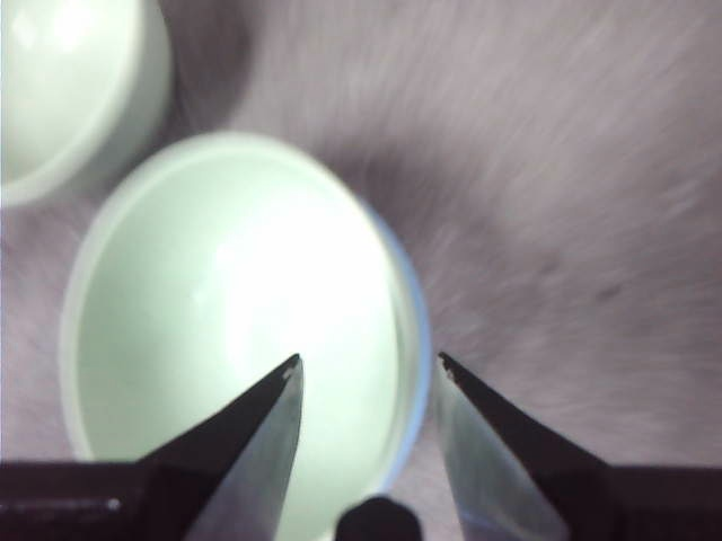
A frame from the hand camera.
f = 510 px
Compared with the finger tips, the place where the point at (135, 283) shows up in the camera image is higher.
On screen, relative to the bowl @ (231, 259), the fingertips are lower.
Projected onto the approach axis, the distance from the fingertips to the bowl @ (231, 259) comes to 9.5 cm.
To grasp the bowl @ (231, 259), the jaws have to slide left.
